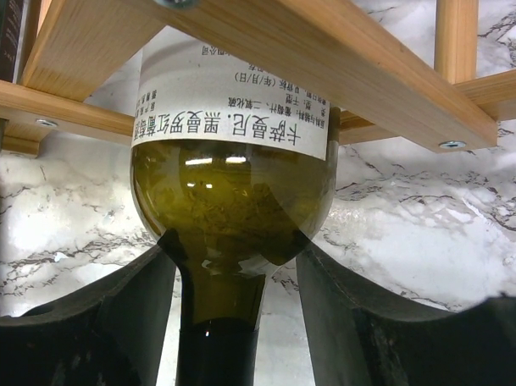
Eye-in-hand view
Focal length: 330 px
Which is farther from the tips of the gripper's fingers, the wine bottle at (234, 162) or the light wooden wine rack at (321, 44)?
[A] the wine bottle [B] the light wooden wine rack
B
Would a person carrying the label over to the light wooden wine rack at (321, 44) have to move it toward the right or the left side of the photo?
[A] left [B] right
B
Is the wine bottle down or up from the label as it appears in the image?
[A] down [B] up
A
